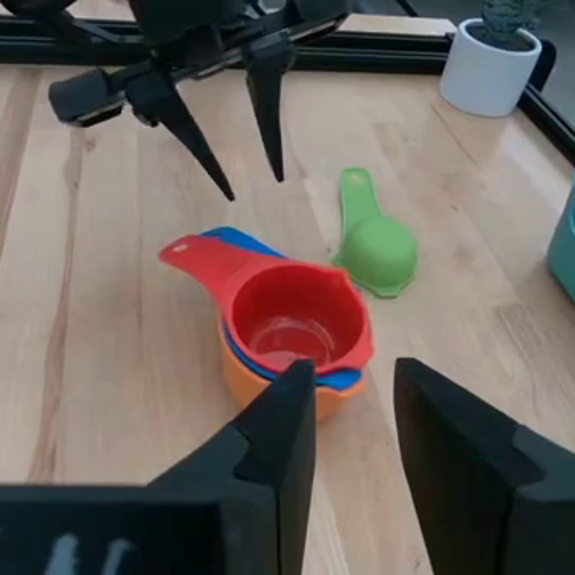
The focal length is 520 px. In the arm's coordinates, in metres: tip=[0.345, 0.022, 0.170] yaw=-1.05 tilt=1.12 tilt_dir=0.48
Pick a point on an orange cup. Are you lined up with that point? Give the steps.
Orange cup: at (245, 384)
Going straight down, the gripper lands: below the picture
Gap right in the picture ≈ -0.029 m
Gap up in the picture ≈ 0.089 m
Picture right, in the arm's axes = (cos(yaw), sin(yaw)) = (cos(-1.05), sin(-1.05)) = (0.498, -0.867)
Picture up, in the arm's axes = (-sin(yaw), cos(yaw)) = (0.867, 0.498)
Move = gap right · picture right + gap up · picture up = -0.029 · (0.498, -0.867) + 0.089 · (0.867, 0.498) = (0.063, 0.069) m
Target = tip + move = (0.345, 0.022) + (0.063, 0.069) = (0.408, 0.091) m
Distance to move = √(0.063² + 0.069²) = 0.093 m
Lined up (within 0.02 m)? 0.093 ≥ 0.02, so no
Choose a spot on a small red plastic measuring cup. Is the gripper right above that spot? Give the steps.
Small red plastic measuring cup: at (291, 305)
Going straight down, the gripper lands: below the picture
Gap right in the picture ≈ -0.006 m
Gap up in the picture ≈ 0.145 m
Picture right, in the arm's axes = (cos(yaw), sin(yaw)) = (cos(-1.05), sin(-1.05)) = (0.498, -0.867)
Picture up, in the arm's axes = (-sin(yaw), cos(yaw)) = (0.867, 0.498)
Move = gap right · picture right + gap up · picture up = -0.006 · (0.498, -0.867) + 0.145 · (0.867, 0.498) = (0.123, 0.077) m
Target = tip + move = (0.345, 0.022) + (0.123, 0.077) = (0.468, 0.099) m
Distance to move = √(0.123² + 0.077²) = 0.145 m
Lined up (within 0.02 m)? 0.145 ≥ 0.02, so no
